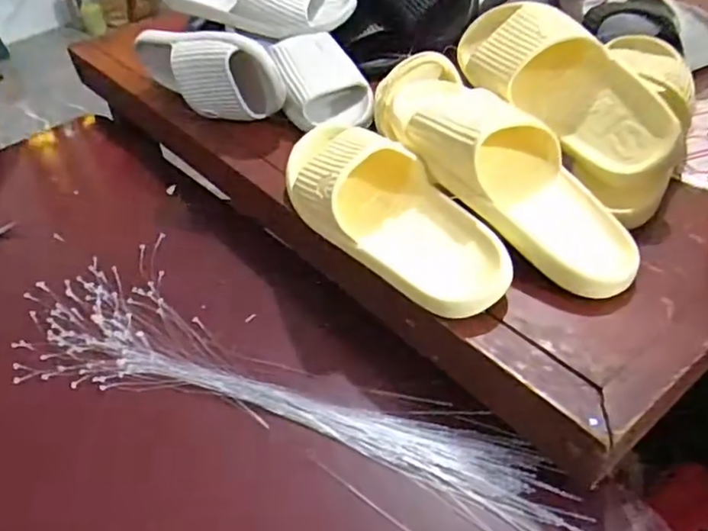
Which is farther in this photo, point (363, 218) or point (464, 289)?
point (363, 218)

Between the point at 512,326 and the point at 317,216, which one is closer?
the point at 512,326

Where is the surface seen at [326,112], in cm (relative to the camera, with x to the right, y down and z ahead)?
(-3.4, -18.7, 73.4)

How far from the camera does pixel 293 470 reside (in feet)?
1.590

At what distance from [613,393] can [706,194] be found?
275 millimetres

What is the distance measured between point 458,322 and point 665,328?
15.8 cm

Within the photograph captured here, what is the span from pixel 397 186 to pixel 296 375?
8.26 inches

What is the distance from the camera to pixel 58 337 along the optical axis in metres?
0.612

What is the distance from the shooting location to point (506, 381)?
1.582ft

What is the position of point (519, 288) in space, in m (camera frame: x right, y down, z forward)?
(0.137, 0.019, 0.501)

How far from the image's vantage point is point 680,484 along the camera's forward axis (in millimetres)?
939

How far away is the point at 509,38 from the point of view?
58.1 centimetres

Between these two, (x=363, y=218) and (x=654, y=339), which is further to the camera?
(x=363, y=218)

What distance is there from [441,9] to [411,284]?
0.483m

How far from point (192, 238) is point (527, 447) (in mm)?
454

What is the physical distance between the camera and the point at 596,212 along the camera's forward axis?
51.3 centimetres

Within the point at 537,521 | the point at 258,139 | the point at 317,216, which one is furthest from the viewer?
the point at 258,139

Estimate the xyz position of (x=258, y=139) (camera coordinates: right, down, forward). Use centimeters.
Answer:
(-12.1, -15.9, 75.8)

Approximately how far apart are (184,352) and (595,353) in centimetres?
36.9

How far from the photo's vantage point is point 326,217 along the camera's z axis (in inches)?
20.87

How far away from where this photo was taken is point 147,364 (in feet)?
1.879

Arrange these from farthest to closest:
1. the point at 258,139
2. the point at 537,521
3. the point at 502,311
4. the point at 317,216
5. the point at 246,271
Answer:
the point at 258,139 → the point at 246,271 → the point at 317,216 → the point at 502,311 → the point at 537,521

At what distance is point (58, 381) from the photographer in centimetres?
57.2
